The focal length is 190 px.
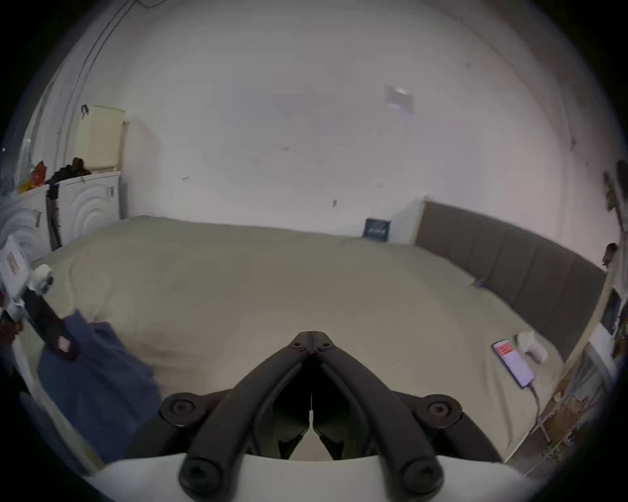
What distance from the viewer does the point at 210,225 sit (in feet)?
3.33

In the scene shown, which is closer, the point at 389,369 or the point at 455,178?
the point at 389,369

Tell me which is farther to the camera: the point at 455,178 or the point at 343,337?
the point at 455,178

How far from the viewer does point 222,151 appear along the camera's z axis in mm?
925

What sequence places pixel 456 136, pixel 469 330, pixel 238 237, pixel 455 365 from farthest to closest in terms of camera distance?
pixel 456 136 → pixel 238 237 → pixel 469 330 → pixel 455 365

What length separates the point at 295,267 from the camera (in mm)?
634

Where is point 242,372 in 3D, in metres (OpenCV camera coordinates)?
(-0.110, 0.186, 0.234)

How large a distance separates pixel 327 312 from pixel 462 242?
73.5 cm

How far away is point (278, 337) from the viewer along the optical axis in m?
0.32

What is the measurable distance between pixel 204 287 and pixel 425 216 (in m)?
1.20

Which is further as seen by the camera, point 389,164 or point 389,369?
point 389,164

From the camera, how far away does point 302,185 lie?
41.66 inches

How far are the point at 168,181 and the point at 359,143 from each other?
126.3cm

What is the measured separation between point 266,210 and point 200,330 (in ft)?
2.89

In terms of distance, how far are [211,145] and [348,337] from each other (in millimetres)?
1209

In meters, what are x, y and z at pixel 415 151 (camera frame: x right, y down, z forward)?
(0.719, -0.707, 1.060)

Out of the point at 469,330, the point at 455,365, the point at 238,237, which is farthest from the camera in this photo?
the point at 238,237

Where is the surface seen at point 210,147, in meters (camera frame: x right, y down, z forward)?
(-0.627, -0.631, 0.904)

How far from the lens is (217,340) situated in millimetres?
280

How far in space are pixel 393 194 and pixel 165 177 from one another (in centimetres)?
153.2

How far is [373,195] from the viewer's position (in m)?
1.13

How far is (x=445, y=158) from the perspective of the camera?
1094 millimetres

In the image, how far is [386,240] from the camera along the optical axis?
1230mm
